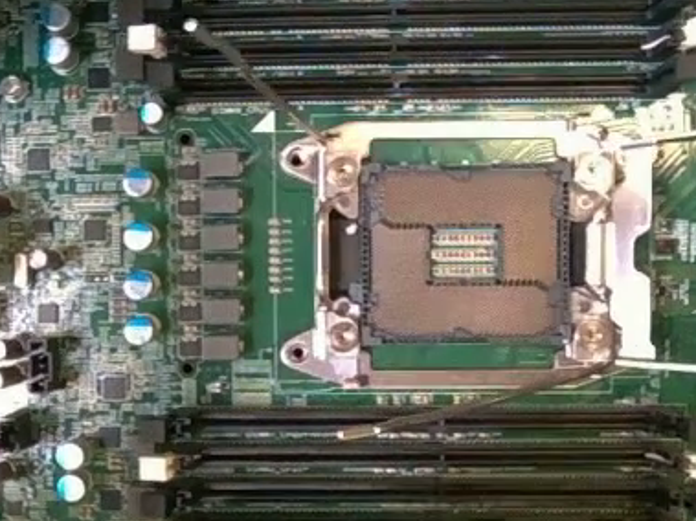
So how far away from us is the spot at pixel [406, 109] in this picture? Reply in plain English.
The spot at pixel [406, 109] has a depth from the camera of 8.4 in.
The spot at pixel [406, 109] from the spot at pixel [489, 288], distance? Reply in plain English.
The spot at pixel [406, 109] and the spot at pixel [489, 288] sit about 2.2 in from each other.
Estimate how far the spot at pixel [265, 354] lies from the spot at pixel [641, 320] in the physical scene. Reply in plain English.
The distance from the spot at pixel [641, 320] to the spot at pixel [265, 354] is 4.1 in.
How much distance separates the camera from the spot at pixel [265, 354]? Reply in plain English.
The range from the camera to the spot at pixel [265, 354] is 8.2 in.
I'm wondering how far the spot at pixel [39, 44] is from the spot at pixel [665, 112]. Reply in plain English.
In the real scene, the spot at pixel [665, 112] and the spot at pixel [39, 44] are separated by 7.1 in, point to point.
